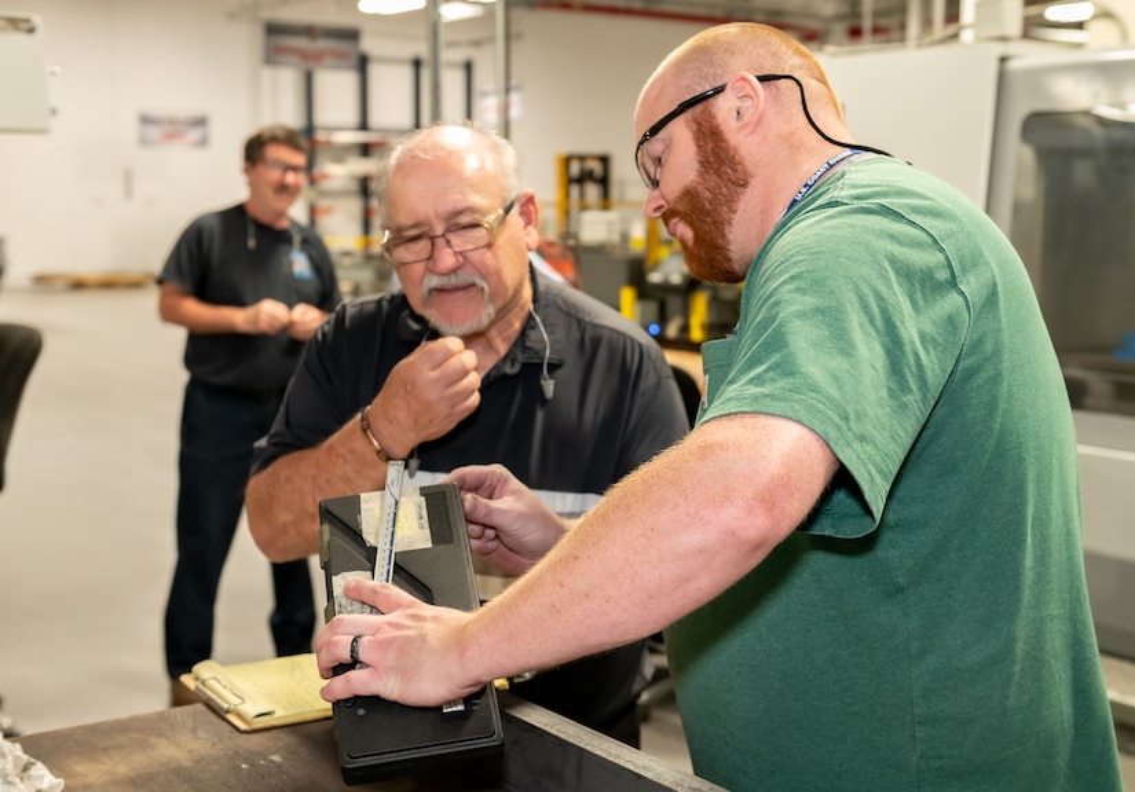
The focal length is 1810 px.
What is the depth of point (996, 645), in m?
1.758
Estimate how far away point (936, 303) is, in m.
1.662
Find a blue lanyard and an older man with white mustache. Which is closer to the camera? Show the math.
Blue lanyard: at (819, 175), depth ≈ 181.6 cm
Older man with white mustache: at (472, 378), depth ≈ 228.6 cm
Comparison: 181.6 < 228.6
Closer to the camera: blue lanyard
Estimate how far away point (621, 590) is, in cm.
161.4
